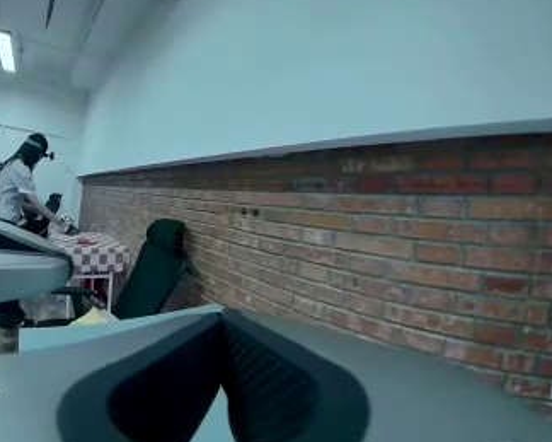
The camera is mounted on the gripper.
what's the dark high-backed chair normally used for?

it's normally used for sitting on, like at a desk.

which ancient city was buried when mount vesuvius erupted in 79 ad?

pompeii was buried by the eruption, along with nearby towns like herculaneum.

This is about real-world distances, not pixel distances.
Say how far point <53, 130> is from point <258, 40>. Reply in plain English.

About 4.39 meters apart.

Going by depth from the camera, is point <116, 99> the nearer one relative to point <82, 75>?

yes

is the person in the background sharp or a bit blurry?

they look a bit blurry and lacking in fine detail.

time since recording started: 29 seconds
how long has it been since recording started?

it's been 29 seconds since recording started.

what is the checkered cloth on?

on a table

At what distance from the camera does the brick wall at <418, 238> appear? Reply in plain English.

0.66 meters or so.

